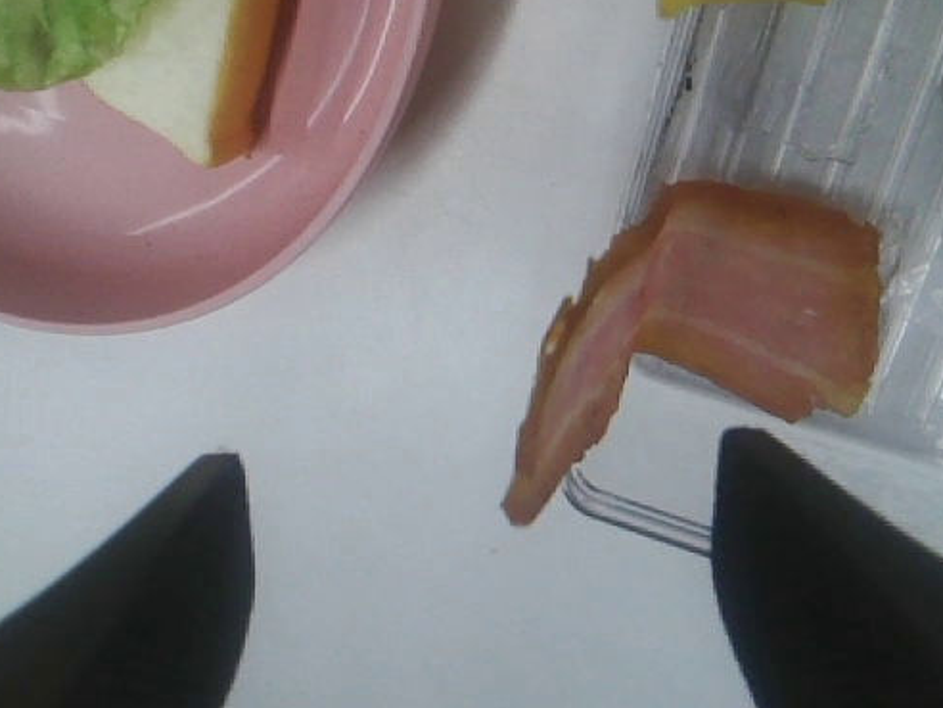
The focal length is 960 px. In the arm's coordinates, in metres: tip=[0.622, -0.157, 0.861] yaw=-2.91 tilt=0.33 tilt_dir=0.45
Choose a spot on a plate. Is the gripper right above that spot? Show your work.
Plate: at (39, 210)
Where the gripper would land: (504, 425)
Gap right in the image ≈ -0.150 m
Gap up in the image ≈ -0.019 m (measured parallel to the ground, though from here the point appears above the landing spot)
Image right, in the arm's axes = (cos(yaw), sin(yaw)) = (cos(-2.91), sin(-2.91)) = (-0.973, -0.230)
Image up, in the arm's axes = (-sin(yaw), cos(yaw)) = (0.230, -0.973)
Move = gap right × image right + gap up × image up = -0.150 × (-0.973, -0.230) + (-0.019) × (0.230, -0.973) = (0.142, 0.053) m
Goal = tip + move = (0.622, -0.157) + (0.142, 0.053) = (0.764, -0.104) m
Distance to move = √(0.142² + 0.053²) = 0.152 m
Lined up (within 0.02 m)? 0.152 ≥ 0.02, so no
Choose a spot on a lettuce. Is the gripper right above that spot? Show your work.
Lettuce: at (10, 2)
Where the gripper would land: (504, 425)
Gap right in the image ≈ -0.135 m
Gap up in the image ≈ 0.038 m
Image right, in the arm's axes = (cos(yaw), sin(yaw)) = (cos(-2.91), sin(-2.91)) = (-0.973, -0.230)
Image up, in the arm's axes = (-sin(yaw), cos(yaw)) = (0.230, -0.973)
Move = gap right × image right + gap up × image up = -0.135 × (-0.973, -0.230) + 0.038 × (0.230, -0.973) = (0.140, -0.006) m
Goal = tip + move = (0.622, -0.157) + (0.140, -0.006) = (0.762, -0.163) m
Distance to move = √(0.140² + (-0.006)²) = 0.140 m
Lined up (within 0.02 m)? 0.140 ≥ 0.02, so no
